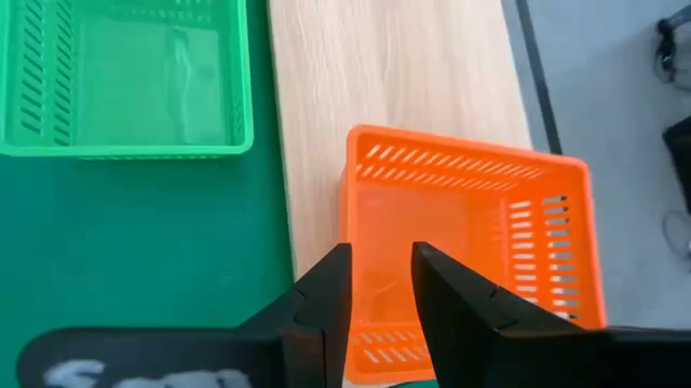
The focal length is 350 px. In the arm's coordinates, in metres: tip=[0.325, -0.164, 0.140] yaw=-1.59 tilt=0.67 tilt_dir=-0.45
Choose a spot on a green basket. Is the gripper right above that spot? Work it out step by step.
Green basket: at (125, 69)
Going straight down, the gripper lands at: (296, 269)
Error right in the picture ≈ -0.120 m
Error up in the picture ≈ 0.126 m
Picture right, in the arm's axes = (cos(yaw), sin(yaw)) = (cos(-1.59), sin(-1.59)) = (-0.019, -1.000)
Picture up, in the arm's axes = (-sin(yaw), cos(yaw)) = (1.000, -0.019)
Move = error right * picture right + error up * picture up = -0.120 * (-0.019, -1.000) + 0.126 * (1.000, -0.019) = (0.128, 0.118) m
Goal = tip + move = (0.325, -0.164) + (0.128, 0.118) = (0.453, -0.046) m
Distance to move = sqrt(0.128^2 + 0.118^2) = 0.174 m
Lined up (within 0.02 m)? 0.174 >= 0.02, so no
